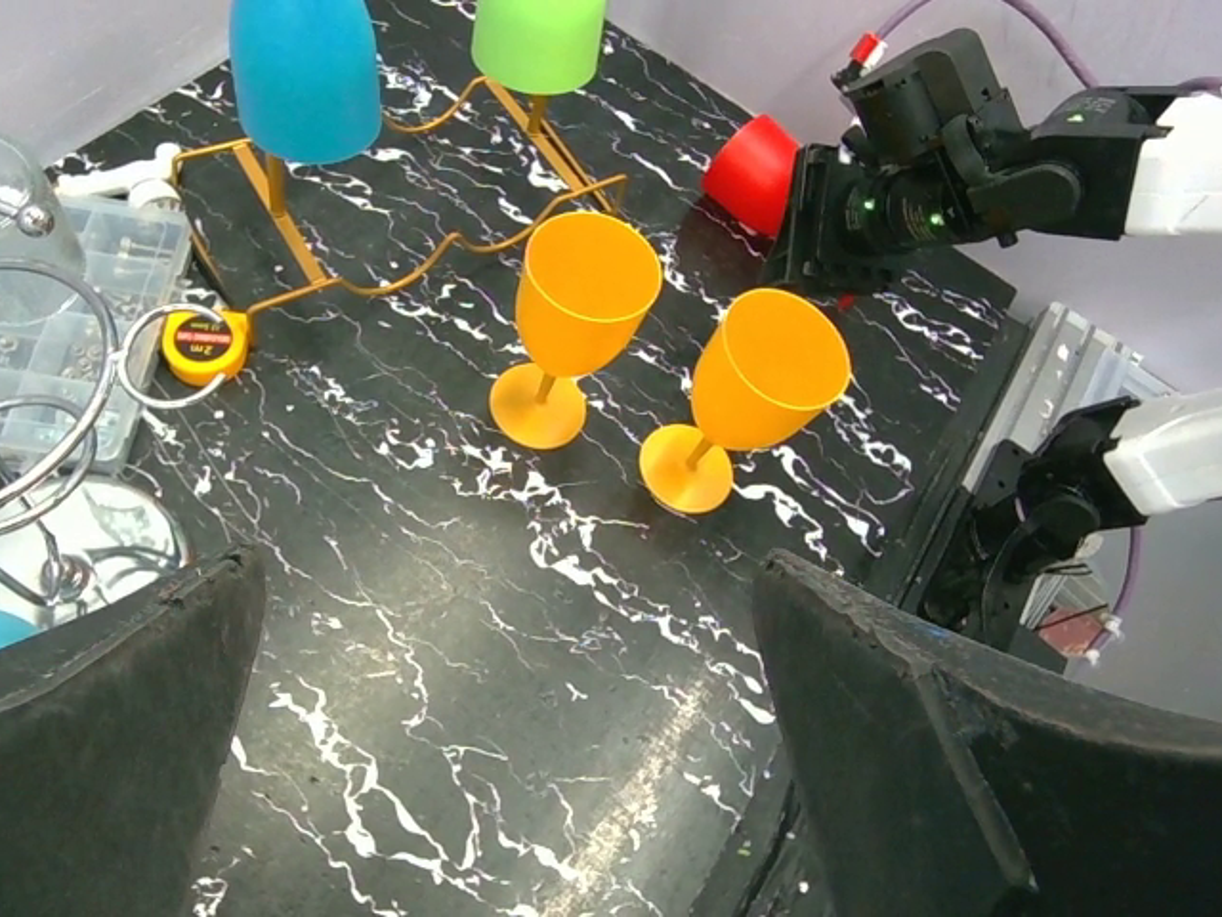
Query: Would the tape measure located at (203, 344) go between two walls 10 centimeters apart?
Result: yes
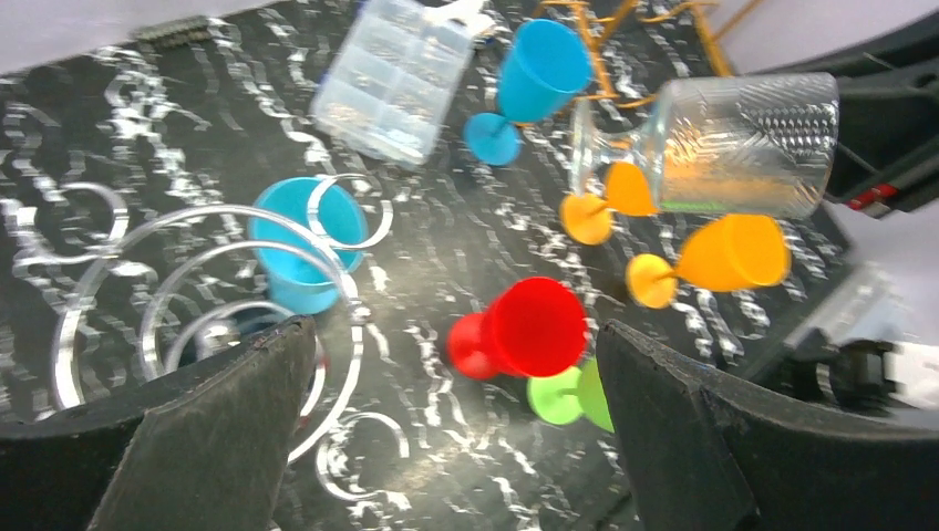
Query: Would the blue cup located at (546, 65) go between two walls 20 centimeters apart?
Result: yes
